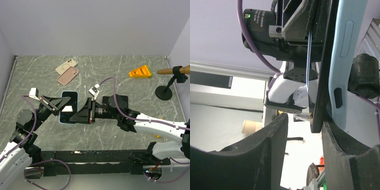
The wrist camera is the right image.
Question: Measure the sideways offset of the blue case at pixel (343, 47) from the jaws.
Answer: 2.2 cm right, roughly.

